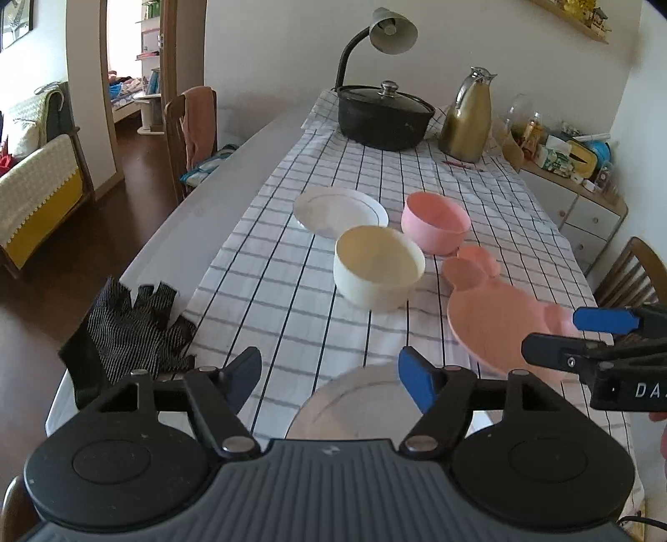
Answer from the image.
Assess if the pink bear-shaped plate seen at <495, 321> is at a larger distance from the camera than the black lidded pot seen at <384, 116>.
No

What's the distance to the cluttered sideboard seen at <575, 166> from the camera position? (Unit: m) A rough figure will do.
About 0.89 meters.

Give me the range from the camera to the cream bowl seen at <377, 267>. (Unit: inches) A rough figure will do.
About 17 inches from the camera.

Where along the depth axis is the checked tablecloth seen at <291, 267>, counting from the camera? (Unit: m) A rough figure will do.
It's roughly 0.41 meters from the lens.

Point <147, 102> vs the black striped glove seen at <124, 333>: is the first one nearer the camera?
No

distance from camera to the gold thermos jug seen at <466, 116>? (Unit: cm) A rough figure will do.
Maybe 73 centimeters.

